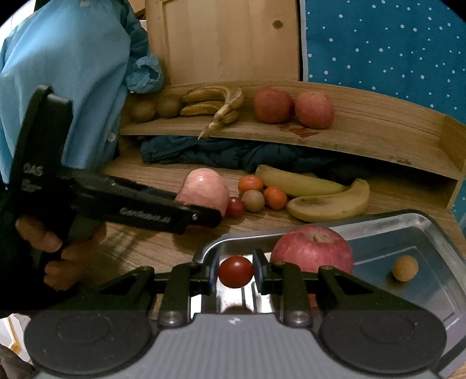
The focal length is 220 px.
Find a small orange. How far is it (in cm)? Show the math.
Pixel: (275, 198)
Endpoints: (266, 188), (284, 206)
Apparent span = √((284 − 266)² + (206 − 188)²) = 25 px
True span ≈ 3.0 cm
Depth = focal length × true span ÷ apparent span = 220 × 3.0 ÷ 25 = 26.4 cm
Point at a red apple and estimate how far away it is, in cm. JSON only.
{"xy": [309, 246], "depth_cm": 14.3}
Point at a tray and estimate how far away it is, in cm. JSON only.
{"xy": [377, 238], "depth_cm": 20.3}
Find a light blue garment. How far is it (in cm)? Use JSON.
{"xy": [88, 49], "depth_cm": 27.7}
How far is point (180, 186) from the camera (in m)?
0.33
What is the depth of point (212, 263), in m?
0.11
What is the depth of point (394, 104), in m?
0.27
